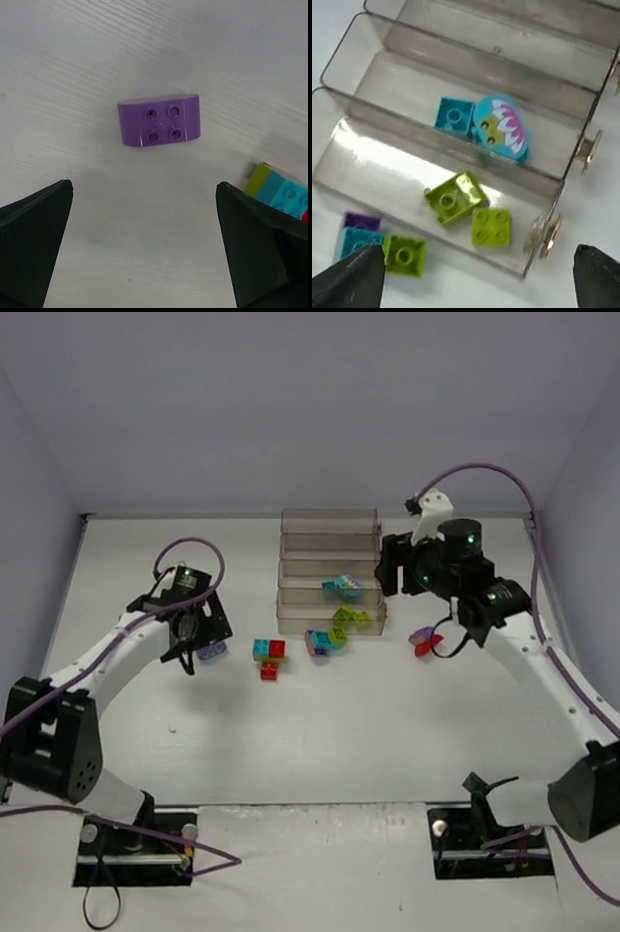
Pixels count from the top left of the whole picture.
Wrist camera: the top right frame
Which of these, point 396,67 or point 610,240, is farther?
point 396,67

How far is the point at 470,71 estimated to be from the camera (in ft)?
1.458

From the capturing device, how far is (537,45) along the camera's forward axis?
1.485 feet

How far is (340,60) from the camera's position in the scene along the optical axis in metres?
0.414

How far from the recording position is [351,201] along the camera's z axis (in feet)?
1.383

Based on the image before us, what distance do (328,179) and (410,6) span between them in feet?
0.651

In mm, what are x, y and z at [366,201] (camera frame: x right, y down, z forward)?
(-92, 45, 420)

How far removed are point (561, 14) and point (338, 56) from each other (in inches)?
8.14

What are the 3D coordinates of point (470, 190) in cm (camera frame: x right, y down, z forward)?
(0.4, 3.2, 39.0)

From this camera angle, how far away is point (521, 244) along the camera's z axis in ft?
1.287

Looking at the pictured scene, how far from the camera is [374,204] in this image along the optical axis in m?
0.418

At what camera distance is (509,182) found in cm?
41.0

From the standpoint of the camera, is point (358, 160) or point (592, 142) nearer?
point (592, 142)

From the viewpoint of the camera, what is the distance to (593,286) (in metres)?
0.119

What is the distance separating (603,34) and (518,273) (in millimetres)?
233

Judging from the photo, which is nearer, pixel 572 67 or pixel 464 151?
pixel 464 151

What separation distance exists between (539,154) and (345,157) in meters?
0.184

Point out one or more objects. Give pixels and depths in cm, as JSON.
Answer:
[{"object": "teal brick", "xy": [452, 115], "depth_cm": 41.9}, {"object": "containers", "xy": [360, 152], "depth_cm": 43.7}]
